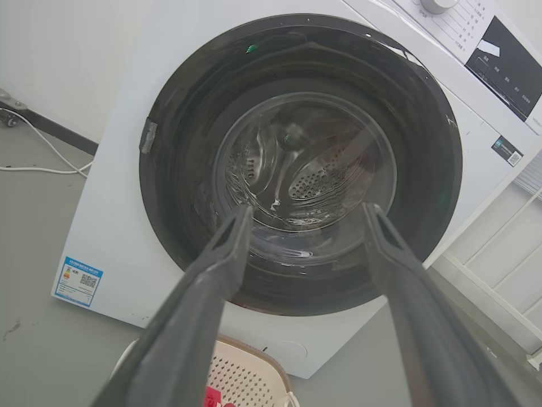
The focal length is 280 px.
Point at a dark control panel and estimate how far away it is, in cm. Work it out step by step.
Position in the image: (508, 73)
Edge pixels: (490, 89), (527, 50)
Apparent size = √((527 - 490)² + (89 - 50)²) = 54 px
Physical size ≈ 8.6 cm
Depth = focal length · physical size / apparent size = 280 · 8.6 / 54 = 44.6 cm
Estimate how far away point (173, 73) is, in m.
0.354
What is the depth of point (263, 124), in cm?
43.7
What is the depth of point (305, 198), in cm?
52.7
